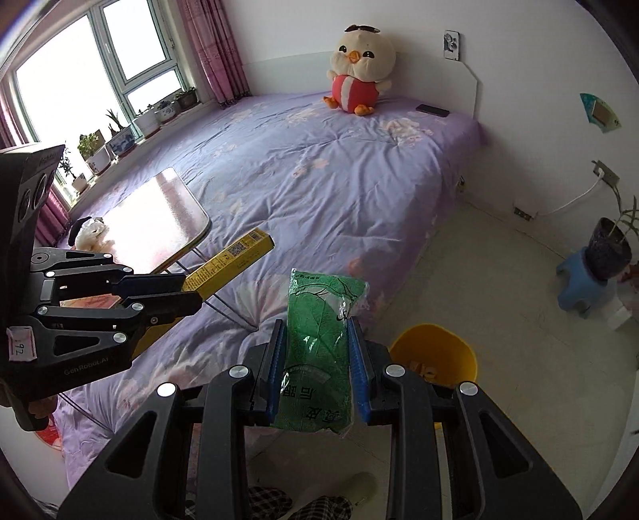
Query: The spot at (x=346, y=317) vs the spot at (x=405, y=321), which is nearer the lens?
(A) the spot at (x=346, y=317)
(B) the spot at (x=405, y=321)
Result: A
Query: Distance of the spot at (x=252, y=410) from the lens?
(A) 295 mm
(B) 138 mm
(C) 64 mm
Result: C
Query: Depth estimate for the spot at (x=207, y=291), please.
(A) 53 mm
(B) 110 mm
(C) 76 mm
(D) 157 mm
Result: D
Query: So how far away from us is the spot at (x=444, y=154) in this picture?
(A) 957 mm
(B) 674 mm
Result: B
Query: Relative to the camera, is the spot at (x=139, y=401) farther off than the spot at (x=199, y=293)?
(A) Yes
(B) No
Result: A
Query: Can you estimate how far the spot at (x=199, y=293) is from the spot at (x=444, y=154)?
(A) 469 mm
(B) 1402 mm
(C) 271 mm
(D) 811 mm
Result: D
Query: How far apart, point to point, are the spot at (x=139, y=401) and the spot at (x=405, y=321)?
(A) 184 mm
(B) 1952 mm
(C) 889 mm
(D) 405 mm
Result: C
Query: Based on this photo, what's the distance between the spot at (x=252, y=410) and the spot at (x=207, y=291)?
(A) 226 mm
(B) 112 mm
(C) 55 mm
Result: B
